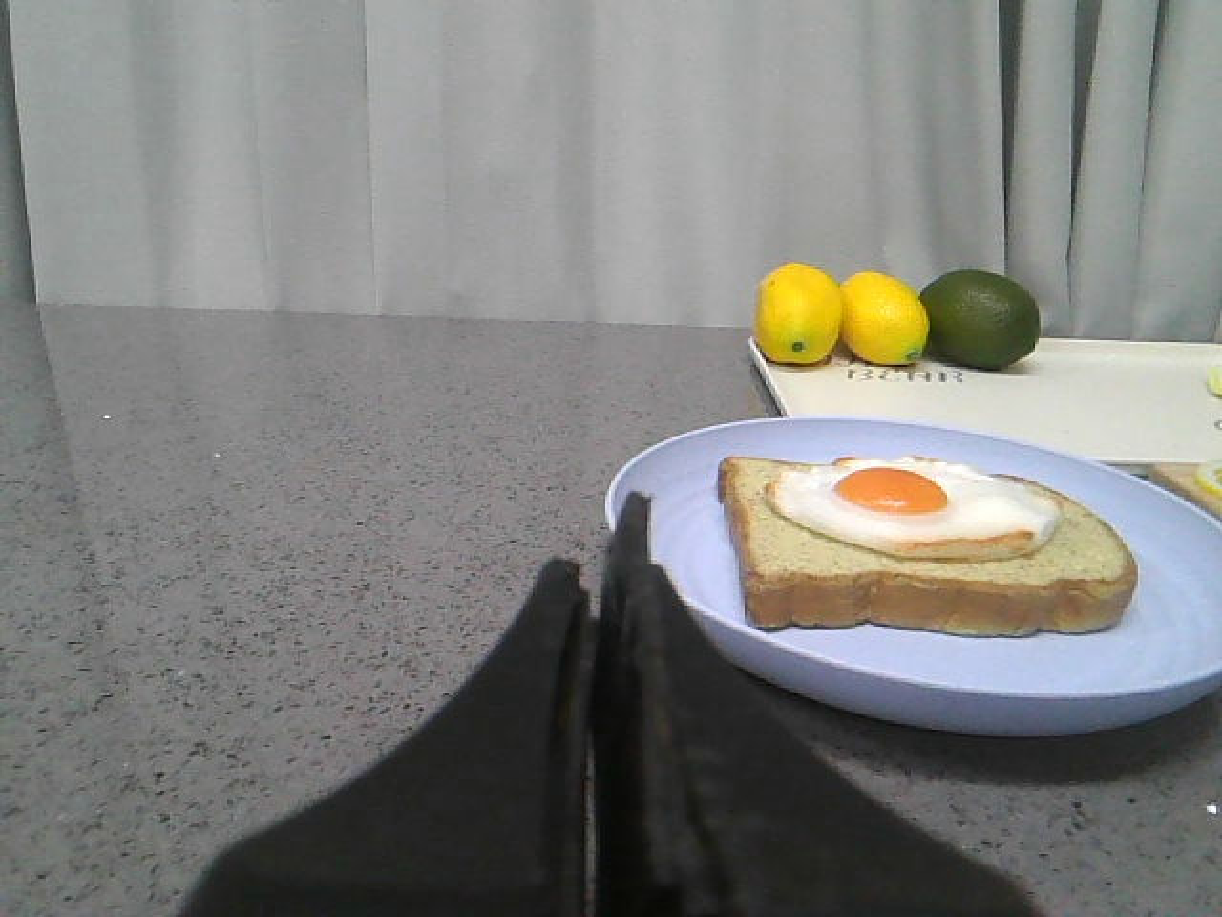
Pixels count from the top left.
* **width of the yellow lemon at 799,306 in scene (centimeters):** 5.7
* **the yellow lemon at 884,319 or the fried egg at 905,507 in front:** fried egg
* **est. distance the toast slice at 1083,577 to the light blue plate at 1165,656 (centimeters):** 3.3
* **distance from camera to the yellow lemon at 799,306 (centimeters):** 63.4
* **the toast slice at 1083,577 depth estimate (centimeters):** 31.8
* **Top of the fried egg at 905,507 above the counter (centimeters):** 4.0
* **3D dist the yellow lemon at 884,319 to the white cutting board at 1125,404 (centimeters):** 15.6
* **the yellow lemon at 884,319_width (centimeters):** 5.5
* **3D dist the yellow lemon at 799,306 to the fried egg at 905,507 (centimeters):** 31.2
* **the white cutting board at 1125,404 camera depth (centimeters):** 59.2
